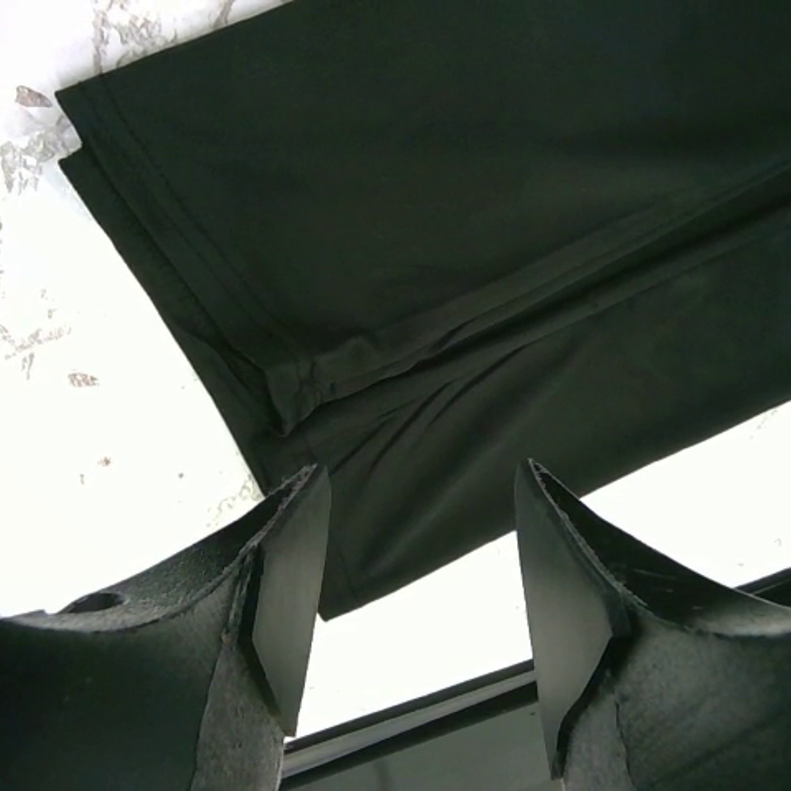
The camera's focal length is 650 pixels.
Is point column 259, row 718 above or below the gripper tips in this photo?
Below
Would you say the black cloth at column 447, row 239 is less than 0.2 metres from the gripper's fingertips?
Yes
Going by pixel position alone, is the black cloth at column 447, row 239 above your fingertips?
Yes
